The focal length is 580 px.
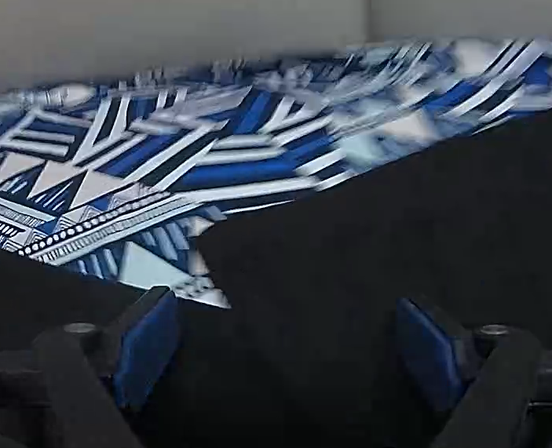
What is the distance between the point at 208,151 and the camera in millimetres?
269

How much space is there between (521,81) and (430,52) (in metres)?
0.07

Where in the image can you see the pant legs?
(493, 224)

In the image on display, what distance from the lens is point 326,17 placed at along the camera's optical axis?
0.35m

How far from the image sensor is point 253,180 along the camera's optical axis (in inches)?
9.66

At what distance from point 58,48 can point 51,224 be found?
190 mm

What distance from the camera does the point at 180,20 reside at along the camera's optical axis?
35.7 centimetres

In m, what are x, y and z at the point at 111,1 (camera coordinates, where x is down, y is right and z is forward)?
(-0.142, -0.107, 0.352)

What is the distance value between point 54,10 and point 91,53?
4.0 cm

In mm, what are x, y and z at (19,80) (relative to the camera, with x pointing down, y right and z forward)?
(-99, -185, 385)

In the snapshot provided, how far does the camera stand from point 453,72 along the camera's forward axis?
31.5 cm

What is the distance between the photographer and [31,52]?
0.37m

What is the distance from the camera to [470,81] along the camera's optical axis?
0.30 meters

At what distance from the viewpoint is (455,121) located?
265mm

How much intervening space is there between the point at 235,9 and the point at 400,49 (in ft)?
0.35
